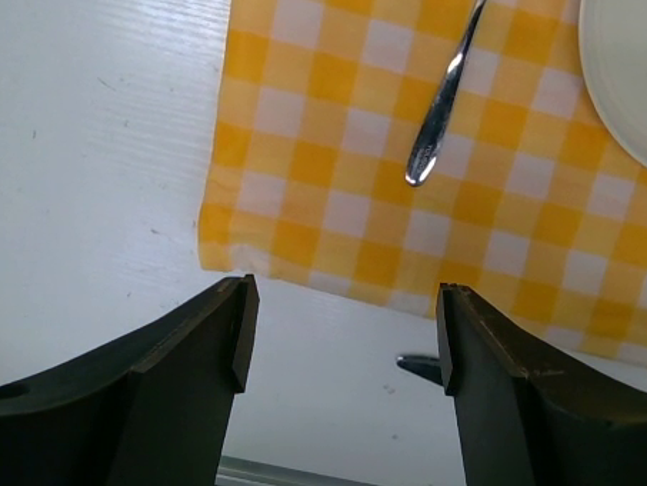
Question: Which one is less deep in the scene, pixel 436,396 or pixel 29,386?
Answer: pixel 29,386

Question: Who is nearer to the camera, pixel 603,193 or pixel 519,453?
Answer: pixel 519,453

Question: Given pixel 500,140 and pixel 140,268, return the one closer to the camera.
Answer: pixel 500,140

Question: What's the depth to pixel 383,127 (millimeters)? Number only.
Answer: 326

